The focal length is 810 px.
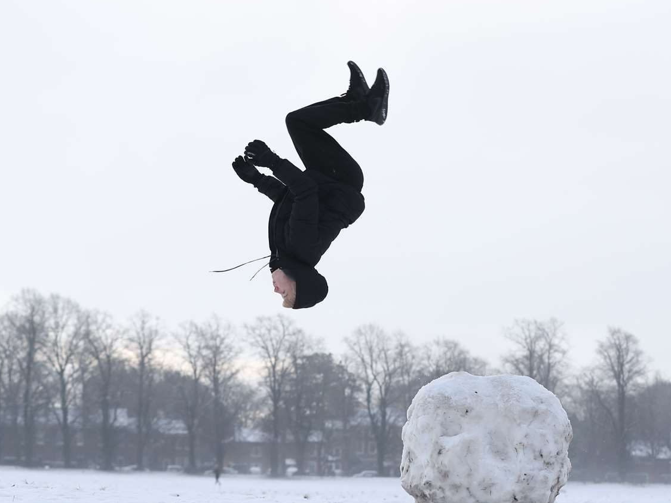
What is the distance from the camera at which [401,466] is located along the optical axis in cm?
1380

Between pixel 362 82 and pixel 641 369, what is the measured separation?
56.5 metres

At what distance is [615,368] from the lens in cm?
5754

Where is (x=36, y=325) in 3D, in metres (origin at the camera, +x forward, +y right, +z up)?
(59.33, -21.84, -5.42)

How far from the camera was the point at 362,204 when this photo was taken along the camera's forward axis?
6.13m

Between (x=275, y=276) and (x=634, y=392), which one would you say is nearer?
(x=275, y=276)

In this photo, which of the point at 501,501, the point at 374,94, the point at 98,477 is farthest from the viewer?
the point at 98,477

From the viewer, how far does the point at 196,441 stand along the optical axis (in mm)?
63131

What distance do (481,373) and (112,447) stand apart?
87.7ft

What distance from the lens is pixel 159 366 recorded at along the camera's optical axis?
205 ft

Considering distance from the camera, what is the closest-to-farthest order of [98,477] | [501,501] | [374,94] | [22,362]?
[374,94] < [501,501] < [98,477] < [22,362]

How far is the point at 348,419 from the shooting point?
61928mm

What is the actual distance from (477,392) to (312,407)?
4766 centimetres

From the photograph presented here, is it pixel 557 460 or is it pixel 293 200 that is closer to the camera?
pixel 293 200

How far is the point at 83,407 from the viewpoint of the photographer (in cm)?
6097

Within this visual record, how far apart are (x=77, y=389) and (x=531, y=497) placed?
5379 cm

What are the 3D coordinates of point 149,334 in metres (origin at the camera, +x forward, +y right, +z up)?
(60.77, -13.95, -6.19)

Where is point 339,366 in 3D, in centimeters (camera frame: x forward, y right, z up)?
(6077, 32, -863)

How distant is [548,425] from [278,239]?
28.0ft

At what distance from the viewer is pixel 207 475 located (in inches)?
2014

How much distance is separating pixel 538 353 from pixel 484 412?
47.8 m

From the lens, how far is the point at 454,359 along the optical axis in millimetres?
59640

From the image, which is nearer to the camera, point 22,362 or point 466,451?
point 466,451
